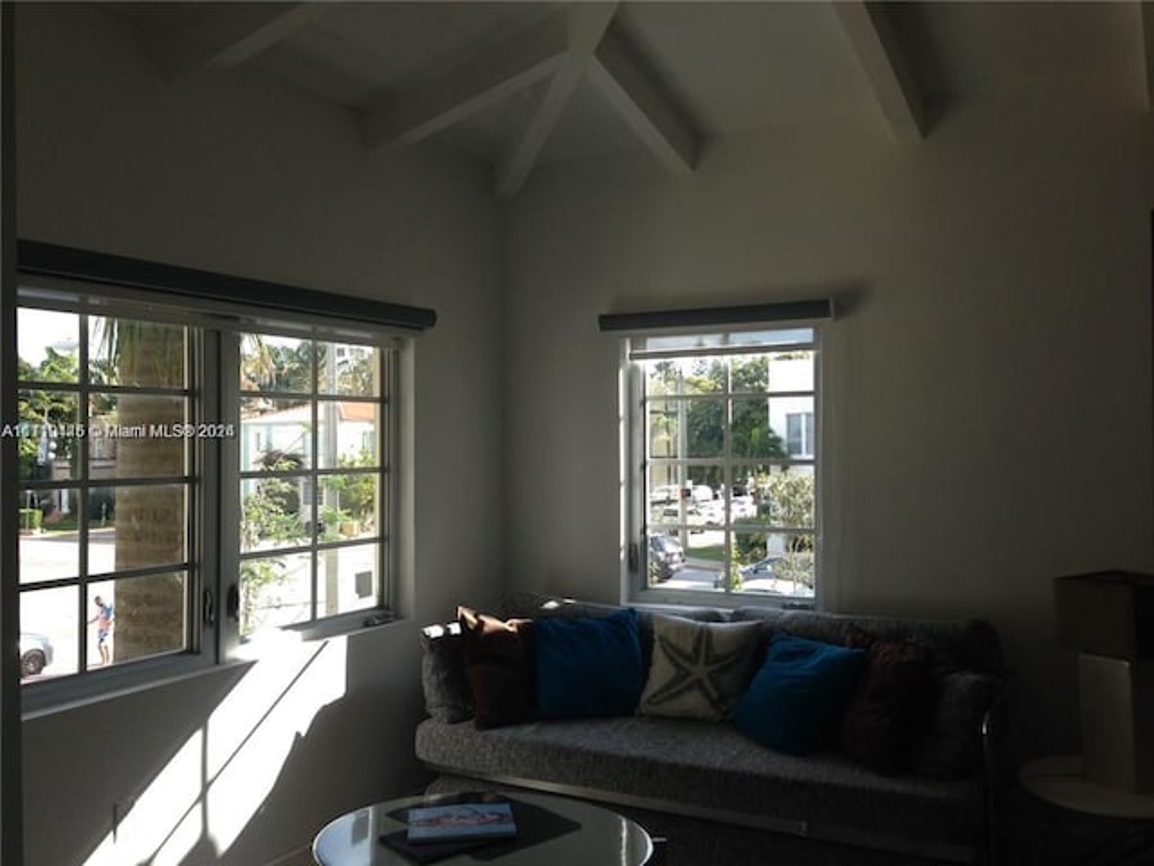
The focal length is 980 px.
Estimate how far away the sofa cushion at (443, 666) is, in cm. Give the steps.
Endpoints: (436, 624), (451, 723)
Physical size ≈ 36.8 cm
Size in the image = sqrt((451 - 436)^2 + (723 - 624)^2) = 100 px
Depth = focal length * physical size / size in the image = 980 * 36.8 / 100 = 360.6 cm
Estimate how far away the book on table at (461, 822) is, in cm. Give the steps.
Endpoints: (406, 824), (514, 820)
Physical size ≈ 27.7 cm
Size in the image = sqrt((514 - 406)^2 + (824 - 820)^2) = 108 px
Depth = focal length * physical size / size in the image = 980 * 27.7 / 108 = 251.4 cm
